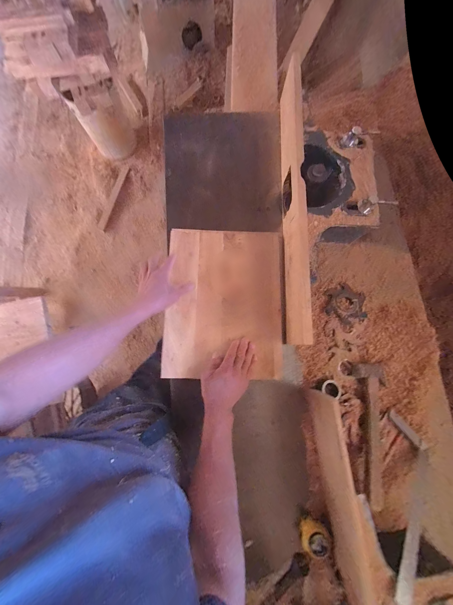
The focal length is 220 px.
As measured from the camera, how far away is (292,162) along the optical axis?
57.7 centimetres

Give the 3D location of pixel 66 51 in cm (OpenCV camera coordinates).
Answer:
(-70.4, -110.3, 96.2)

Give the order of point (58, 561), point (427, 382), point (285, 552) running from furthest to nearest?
point (427, 382)
point (285, 552)
point (58, 561)

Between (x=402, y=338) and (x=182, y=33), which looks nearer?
(x=402, y=338)

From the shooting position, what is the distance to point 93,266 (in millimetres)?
1420

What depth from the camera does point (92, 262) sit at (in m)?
1.419

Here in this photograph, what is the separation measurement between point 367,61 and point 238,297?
2140mm

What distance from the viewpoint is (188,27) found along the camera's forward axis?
150.2cm

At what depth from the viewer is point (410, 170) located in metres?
0.791

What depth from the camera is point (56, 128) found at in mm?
1743

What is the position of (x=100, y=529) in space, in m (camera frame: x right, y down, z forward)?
(-0.112, 0.201, 0.194)

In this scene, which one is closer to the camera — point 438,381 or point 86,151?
point 438,381

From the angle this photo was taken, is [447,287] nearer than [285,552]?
No

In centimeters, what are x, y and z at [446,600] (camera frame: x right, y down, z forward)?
(36.0, 48.8, 35.8)

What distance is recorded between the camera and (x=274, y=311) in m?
0.561

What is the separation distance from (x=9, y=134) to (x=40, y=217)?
3.241ft

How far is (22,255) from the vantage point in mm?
1446

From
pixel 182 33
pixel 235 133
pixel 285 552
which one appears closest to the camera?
pixel 285 552

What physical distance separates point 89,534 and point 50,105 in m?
2.643

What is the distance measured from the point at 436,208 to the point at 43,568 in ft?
3.914

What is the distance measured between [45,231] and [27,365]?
5.343 ft

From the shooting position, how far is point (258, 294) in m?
0.567

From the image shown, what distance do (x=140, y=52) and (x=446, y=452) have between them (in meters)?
2.910
